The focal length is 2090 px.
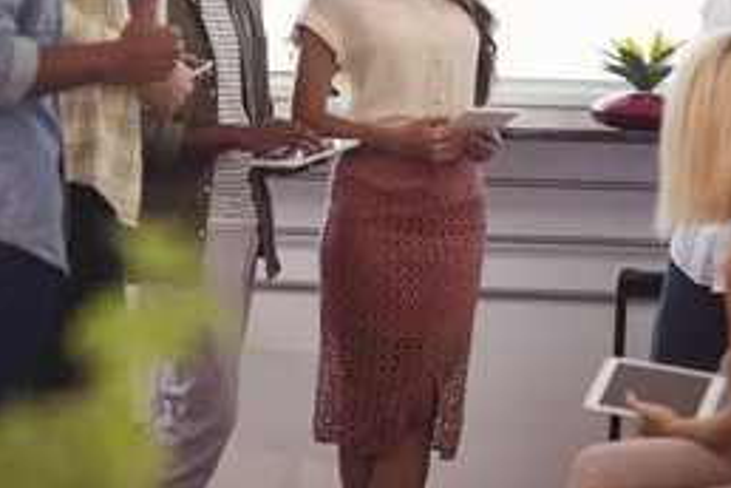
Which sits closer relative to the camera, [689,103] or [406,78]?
[689,103]

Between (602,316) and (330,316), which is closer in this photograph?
(330,316)

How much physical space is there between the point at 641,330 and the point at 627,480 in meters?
2.08

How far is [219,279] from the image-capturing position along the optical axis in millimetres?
3623

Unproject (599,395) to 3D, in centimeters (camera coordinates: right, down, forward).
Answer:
(30, 19, 270)

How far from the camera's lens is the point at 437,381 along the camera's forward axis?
12.6 feet

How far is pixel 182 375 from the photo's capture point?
3.66 m

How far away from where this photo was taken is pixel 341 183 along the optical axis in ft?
12.6

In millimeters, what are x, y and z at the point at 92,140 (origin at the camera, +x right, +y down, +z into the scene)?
(-382, -144, 2908)

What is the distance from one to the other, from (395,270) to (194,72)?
2.50ft

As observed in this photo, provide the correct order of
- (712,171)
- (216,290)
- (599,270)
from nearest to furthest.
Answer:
(712,171)
(216,290)
(599,270)

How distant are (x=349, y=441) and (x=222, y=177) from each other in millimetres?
566

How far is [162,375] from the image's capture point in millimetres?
3800

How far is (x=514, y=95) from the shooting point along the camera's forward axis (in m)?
4.85

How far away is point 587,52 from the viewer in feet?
16.2

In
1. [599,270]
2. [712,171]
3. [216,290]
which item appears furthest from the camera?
[599,270]

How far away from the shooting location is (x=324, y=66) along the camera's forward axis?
12.8 feet

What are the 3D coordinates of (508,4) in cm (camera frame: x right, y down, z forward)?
(34, -57, 494)

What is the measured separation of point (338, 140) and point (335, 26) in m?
0.22

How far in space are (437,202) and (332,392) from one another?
41cm

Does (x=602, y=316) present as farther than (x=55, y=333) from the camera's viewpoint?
Yes

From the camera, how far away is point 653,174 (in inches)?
184

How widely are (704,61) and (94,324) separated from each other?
176cm
